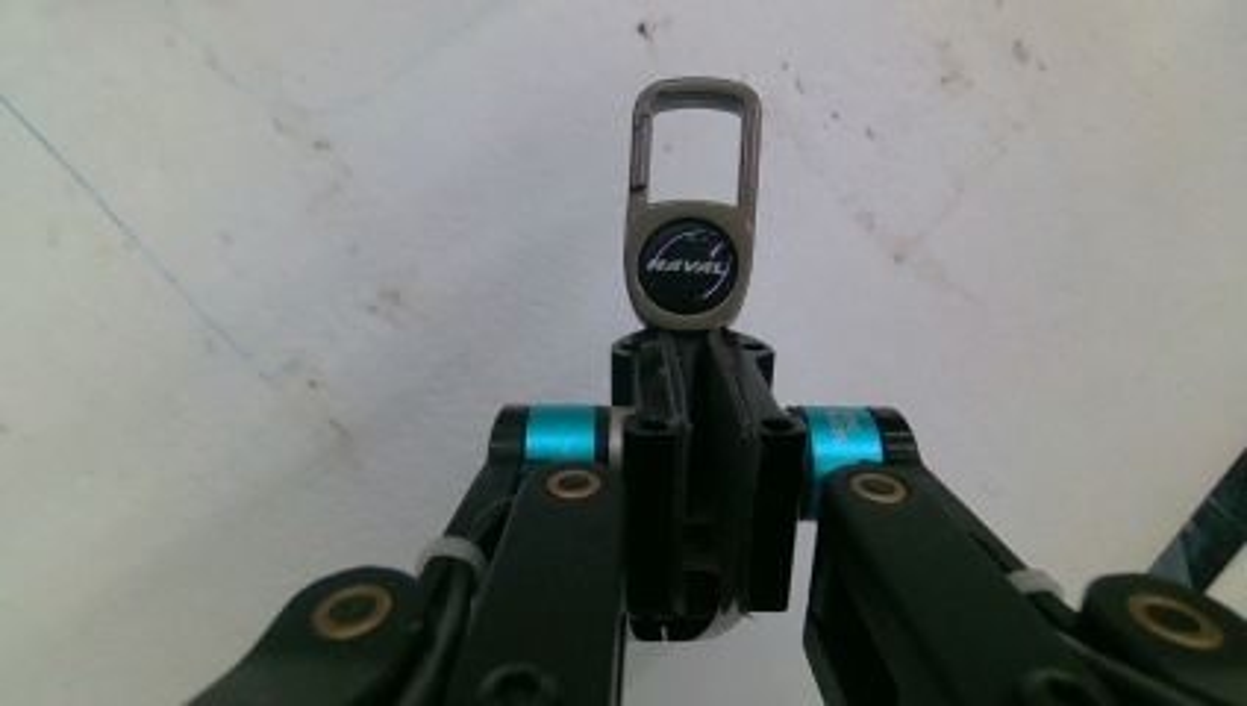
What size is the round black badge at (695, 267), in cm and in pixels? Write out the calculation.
True size ≈ 1.8 cm
Edges: (639, 267), (733, 267)
Size in pixels = 733 − 639 = 94 px
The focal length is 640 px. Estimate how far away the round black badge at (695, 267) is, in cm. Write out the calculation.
Depth = focal length × true size / size in pixels = 640 × 1.8 / 94 = 12.3 cm
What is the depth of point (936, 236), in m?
0.226
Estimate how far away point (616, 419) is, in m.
0.092
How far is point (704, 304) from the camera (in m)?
0.124
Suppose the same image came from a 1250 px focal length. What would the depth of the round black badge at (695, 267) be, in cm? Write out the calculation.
Depth = focal length × true size / size in pixels = 1250 × 1.8 / 94 = 23.9 cm
